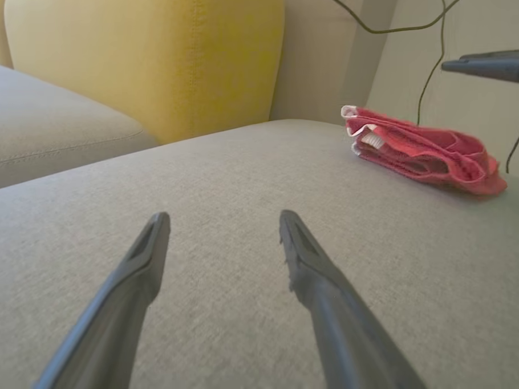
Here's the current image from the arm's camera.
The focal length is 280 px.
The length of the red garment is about 0.155 m.
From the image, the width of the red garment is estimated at 0.053 m.
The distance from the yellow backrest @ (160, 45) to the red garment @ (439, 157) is 0.484 m.
